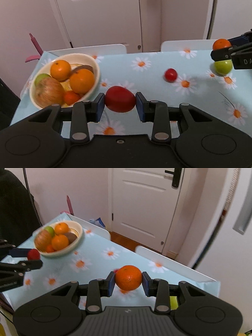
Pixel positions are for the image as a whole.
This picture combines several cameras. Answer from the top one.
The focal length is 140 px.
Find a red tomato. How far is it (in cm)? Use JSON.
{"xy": [119, 99], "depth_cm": 14.1}
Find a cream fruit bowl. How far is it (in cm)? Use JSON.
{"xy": [96, 67], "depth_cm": 35.2}
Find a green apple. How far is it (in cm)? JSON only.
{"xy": [222, 67], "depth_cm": 29.2}
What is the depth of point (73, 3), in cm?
117.4
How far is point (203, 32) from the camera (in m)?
0.441
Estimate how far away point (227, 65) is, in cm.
28.5
